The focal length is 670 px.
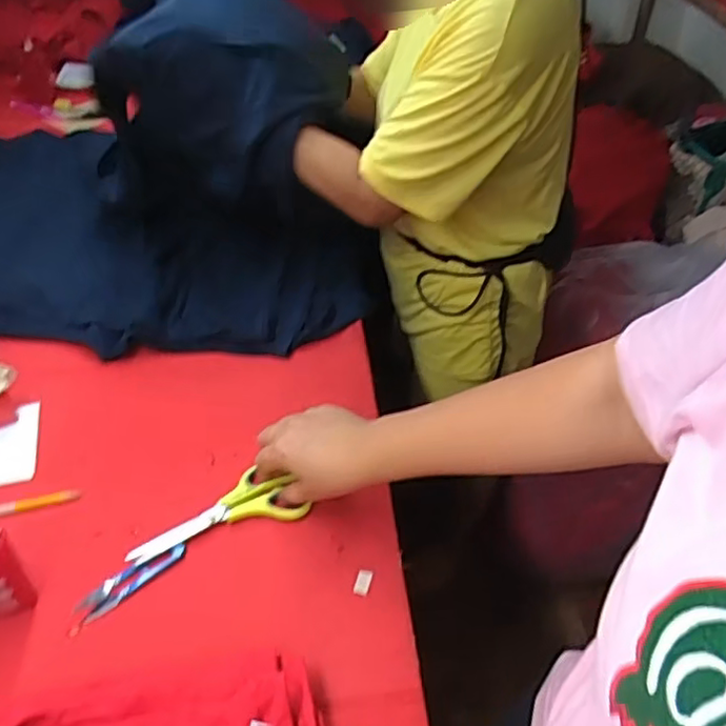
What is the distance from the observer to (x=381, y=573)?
636 mm

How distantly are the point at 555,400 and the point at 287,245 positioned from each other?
544mm

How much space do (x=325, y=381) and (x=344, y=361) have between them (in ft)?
0.140

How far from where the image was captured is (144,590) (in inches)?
23.85

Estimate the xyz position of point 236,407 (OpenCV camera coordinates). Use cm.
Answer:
(-15.0, 5.3, 78.9)

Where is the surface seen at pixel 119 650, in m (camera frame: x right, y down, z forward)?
(-0.202, 0.238, 0.554)

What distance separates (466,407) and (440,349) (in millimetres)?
542

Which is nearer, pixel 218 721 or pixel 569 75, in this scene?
pixel 218 721

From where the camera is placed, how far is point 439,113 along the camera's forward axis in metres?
0.765

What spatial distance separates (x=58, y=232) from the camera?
0.936 meters

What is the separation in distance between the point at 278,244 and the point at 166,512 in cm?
41.4

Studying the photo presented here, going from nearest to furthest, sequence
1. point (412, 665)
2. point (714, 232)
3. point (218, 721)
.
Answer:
point (218, 721), point (412, 665), point (714, 232)

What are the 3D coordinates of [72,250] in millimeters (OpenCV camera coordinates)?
(-390, -150, 897)

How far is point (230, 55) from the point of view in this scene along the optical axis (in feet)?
2.592

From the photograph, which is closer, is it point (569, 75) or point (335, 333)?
point (569, 75)

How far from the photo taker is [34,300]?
34.64 inches

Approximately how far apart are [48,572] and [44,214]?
57.1 cm

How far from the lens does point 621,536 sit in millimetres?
1481

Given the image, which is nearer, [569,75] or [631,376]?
[631,376]

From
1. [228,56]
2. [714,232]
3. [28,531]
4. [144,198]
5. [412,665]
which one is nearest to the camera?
[412,665]

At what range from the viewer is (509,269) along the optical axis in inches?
38.75

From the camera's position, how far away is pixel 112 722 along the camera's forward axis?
1.644 ft

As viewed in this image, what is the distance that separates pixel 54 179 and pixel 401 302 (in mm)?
574
